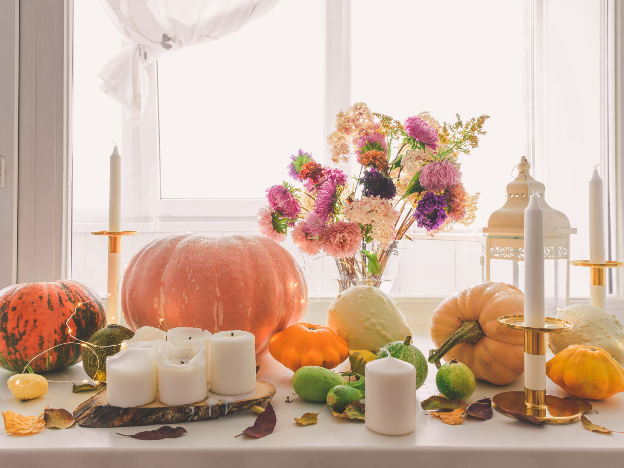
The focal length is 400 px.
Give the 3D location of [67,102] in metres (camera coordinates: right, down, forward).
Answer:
(-0.79, -0.43, 1.27)

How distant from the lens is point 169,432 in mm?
553

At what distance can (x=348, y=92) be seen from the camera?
135 cm

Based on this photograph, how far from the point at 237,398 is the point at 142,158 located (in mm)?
967

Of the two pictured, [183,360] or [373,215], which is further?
[373,215]

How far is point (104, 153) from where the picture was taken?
134 centimetres

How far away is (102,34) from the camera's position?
51.9 inches

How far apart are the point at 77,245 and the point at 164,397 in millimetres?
938

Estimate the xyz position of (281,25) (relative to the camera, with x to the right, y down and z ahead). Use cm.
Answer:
(-11, -72, 136)

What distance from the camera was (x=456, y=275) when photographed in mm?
1408

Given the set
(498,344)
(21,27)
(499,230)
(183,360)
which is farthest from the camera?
(21,27)

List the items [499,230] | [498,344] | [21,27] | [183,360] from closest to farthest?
[183,360], [498,344], [499,230], [21,27]

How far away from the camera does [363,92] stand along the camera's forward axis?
1.37 meters

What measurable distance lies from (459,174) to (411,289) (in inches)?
24.9

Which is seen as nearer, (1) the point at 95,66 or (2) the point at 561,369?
(2) the point at 561,369

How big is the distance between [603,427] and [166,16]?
1375 mm

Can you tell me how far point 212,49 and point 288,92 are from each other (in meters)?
0.30

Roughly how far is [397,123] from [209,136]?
704 mm

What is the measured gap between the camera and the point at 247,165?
1.37 m

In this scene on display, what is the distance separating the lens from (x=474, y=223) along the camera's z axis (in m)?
1.39

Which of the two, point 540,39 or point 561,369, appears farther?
point 540,39

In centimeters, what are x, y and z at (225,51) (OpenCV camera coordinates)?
(-30, -63, 136)

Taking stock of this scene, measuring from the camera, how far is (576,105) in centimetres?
139
